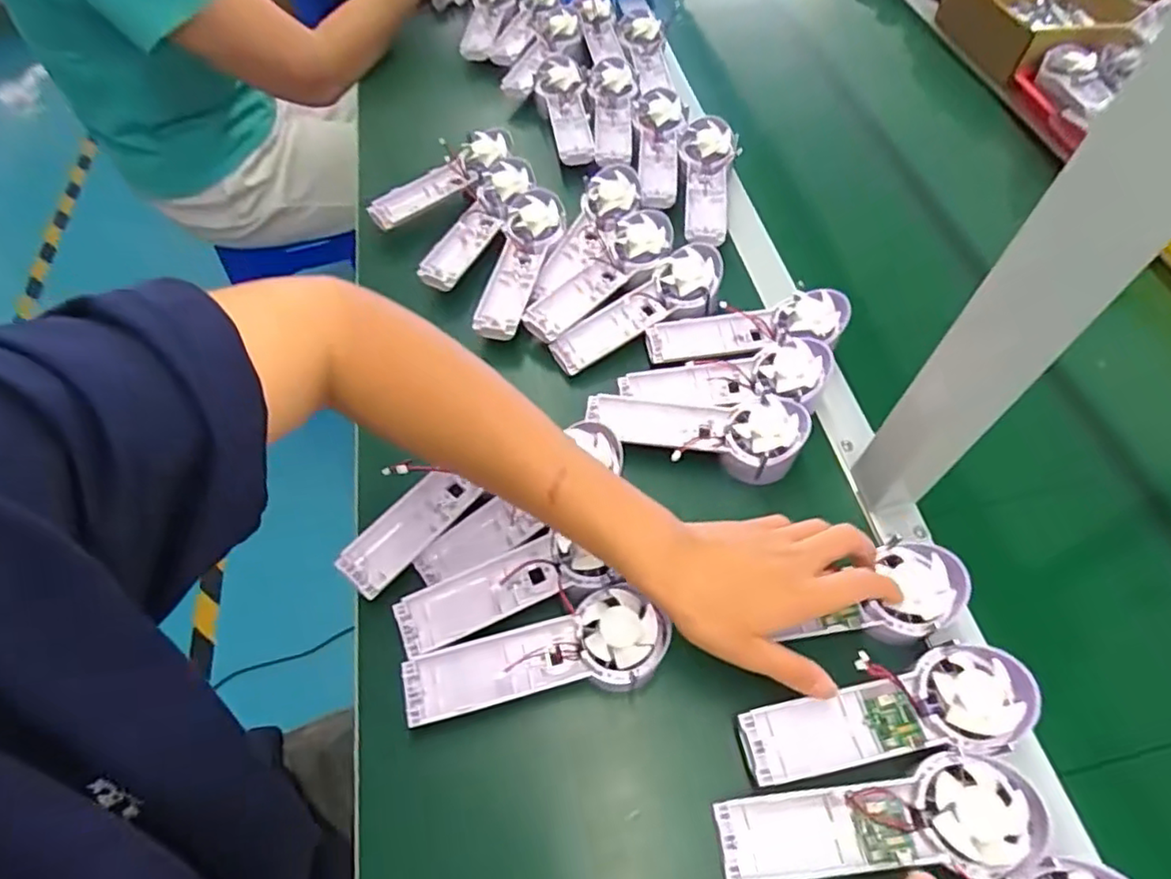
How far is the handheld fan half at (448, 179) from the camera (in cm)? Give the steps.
Endpoints: (376, 225), (508, 134)
True span ≈ 17.5 cm
Span in the image = √((508 - 376)² + (225 - 134)²) = 160 px
Focal length ≈ 630 px
Depth = focal length · true span / span in the image = 630 · 17.5 / 160 = 68.9 cm
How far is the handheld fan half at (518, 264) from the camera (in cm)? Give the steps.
Endpoints: (544, 189), (495, 340)
True span ≈ 15.5 cm
Span in the image = √((544 - 495)² + (340 - 189)²) = 159 px
Depth = focal length · true span / span in the image = 630 · 15.5 / 159 = 61.4 cm
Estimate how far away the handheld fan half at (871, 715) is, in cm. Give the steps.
Endpoints: (737, 732), (1038, 686)
True span ≈ 19.0 cm
Span in the image = √((1038 - 737)² + (732 - 686)²) = 304 px
Depth = focal length · true span / span in the image = 630 · 19.0 / 304 = 39.4 cm
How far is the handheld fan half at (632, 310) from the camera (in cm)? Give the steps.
Endpoints: (563, 371), (721, 256)
True span ≈ 18.3 cm
Span in the image = √((721 - 563)² + (371 - 256)²) = 195 px
Depth = focal length · true span / span in the image = 630 · 18.3 / 195 = 59.1 cm
